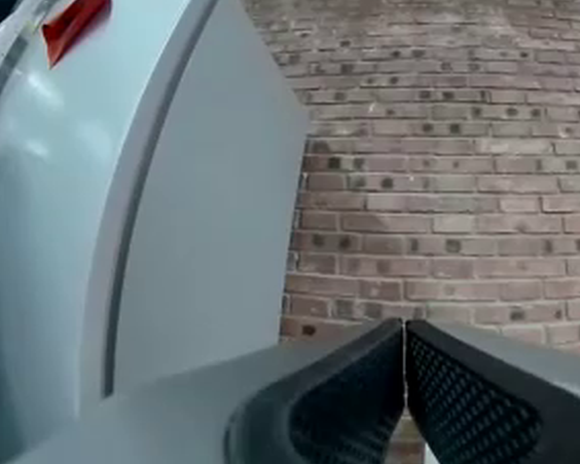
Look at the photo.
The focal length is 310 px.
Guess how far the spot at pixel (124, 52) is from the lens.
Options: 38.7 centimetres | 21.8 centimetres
38.7 centimetres
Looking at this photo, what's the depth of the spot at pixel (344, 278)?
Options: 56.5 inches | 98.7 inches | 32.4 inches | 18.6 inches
32.4 inches
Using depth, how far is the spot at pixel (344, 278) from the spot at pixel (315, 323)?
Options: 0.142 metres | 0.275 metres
0.142 metres
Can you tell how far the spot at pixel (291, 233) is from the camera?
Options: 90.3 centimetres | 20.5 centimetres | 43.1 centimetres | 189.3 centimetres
90.3 centimetres
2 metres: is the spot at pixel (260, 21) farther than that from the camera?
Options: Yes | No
No
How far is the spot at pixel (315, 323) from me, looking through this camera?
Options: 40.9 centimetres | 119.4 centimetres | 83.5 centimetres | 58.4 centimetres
83.5 centimetres
